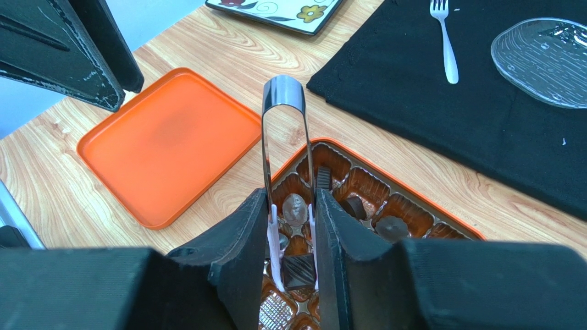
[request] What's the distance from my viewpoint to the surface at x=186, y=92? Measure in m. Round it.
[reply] 0.42 metres
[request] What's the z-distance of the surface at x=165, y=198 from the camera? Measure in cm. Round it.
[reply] 34 centimetres
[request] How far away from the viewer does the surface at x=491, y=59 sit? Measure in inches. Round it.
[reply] 15 inches
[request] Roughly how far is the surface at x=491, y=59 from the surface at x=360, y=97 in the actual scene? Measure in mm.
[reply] 188 millimetres
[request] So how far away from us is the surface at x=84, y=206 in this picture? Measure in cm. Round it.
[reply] 34 centimetres
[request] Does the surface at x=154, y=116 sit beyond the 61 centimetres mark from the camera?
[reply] no
